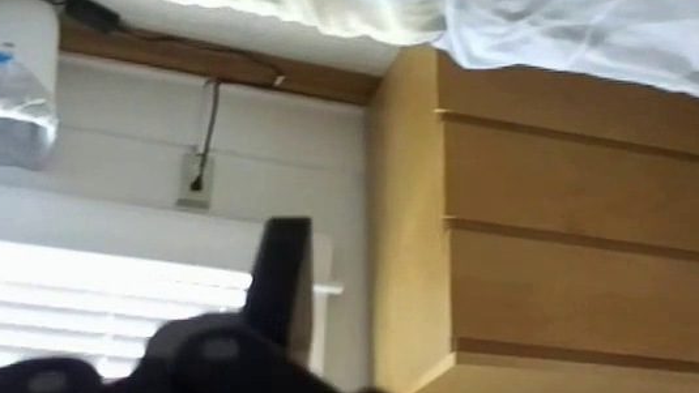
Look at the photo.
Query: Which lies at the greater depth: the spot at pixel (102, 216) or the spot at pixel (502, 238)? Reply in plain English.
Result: The farther one is the spot at pixel (102, 216).
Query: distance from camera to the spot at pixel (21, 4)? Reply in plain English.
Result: It's 218 cm away.
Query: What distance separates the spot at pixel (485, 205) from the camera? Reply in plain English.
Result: Looks like 192 cm.
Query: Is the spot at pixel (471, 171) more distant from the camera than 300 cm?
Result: No.
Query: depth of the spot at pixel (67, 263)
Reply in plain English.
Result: 212 cm or so.
